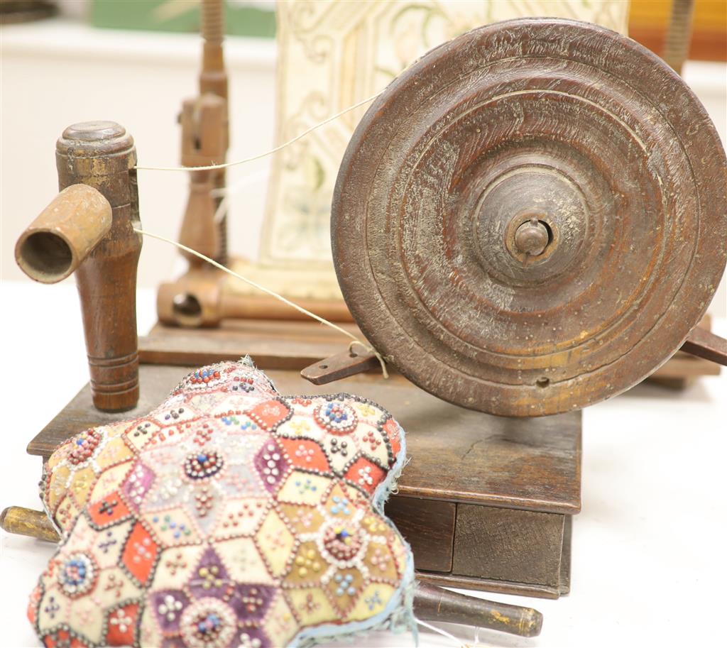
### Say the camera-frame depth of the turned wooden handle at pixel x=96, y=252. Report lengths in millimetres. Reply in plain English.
About 948 millimeters.

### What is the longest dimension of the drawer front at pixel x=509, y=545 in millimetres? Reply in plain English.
I'd say 60 millimeters.

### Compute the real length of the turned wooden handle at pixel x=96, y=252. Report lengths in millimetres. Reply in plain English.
Looks like 166 millimeters.

